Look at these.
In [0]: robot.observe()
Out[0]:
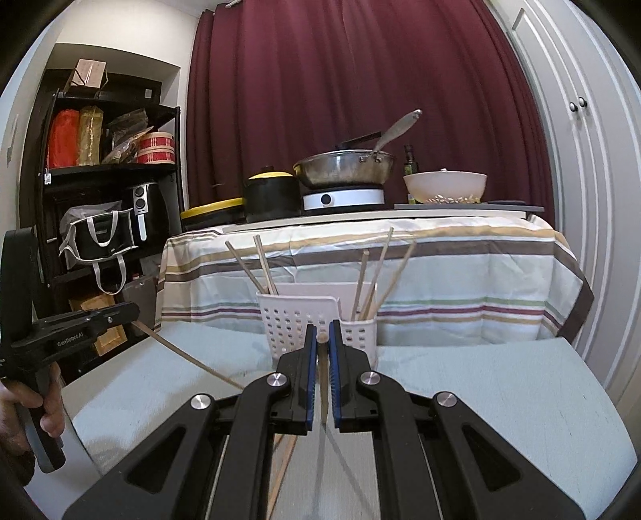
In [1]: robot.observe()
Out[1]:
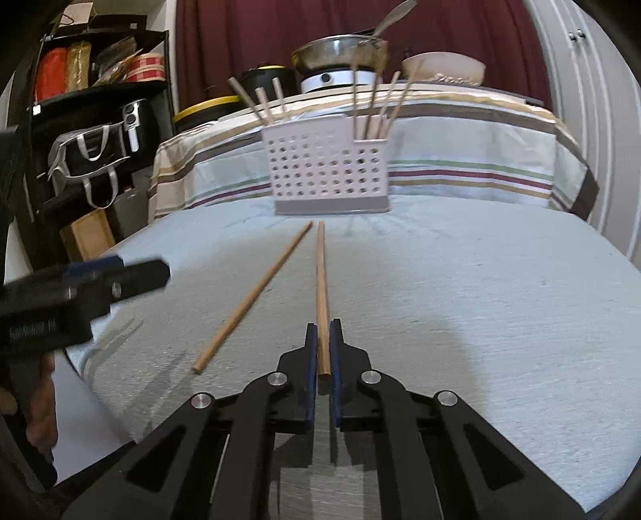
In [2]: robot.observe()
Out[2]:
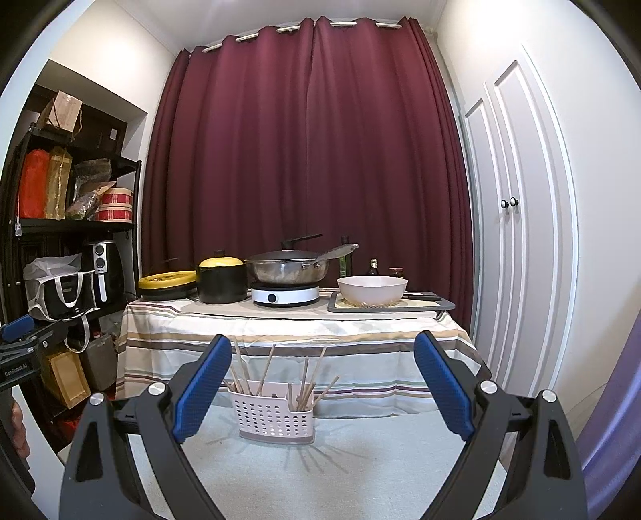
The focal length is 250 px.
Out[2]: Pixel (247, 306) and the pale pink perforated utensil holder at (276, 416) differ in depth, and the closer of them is the pale pink perforated utensil holder at (276, 416).
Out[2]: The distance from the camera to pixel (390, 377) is 642 millimetres.
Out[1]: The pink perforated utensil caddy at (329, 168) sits 324 millimetres from the camera.
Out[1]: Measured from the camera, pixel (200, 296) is 201 millimetres away.
